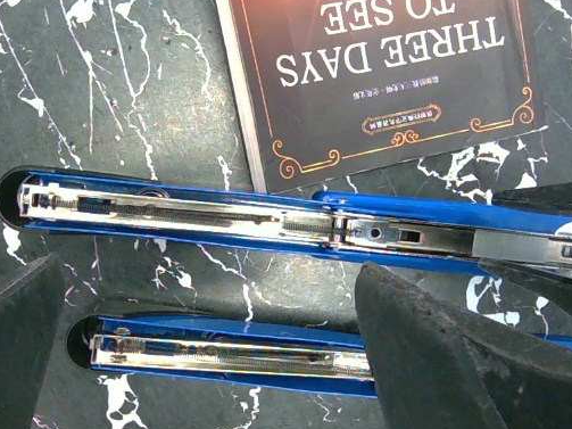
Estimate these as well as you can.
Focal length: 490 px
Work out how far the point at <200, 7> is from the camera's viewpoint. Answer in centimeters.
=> Its depth is about 21.8 cm.
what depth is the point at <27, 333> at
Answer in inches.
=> I'd estimate 4.5 in.
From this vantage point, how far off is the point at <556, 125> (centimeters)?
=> Somewhere near 26.5 cm.
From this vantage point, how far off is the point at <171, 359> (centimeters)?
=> About 20.5 cm from the camera.
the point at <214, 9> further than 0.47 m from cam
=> nope
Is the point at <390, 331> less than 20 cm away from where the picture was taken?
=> yep
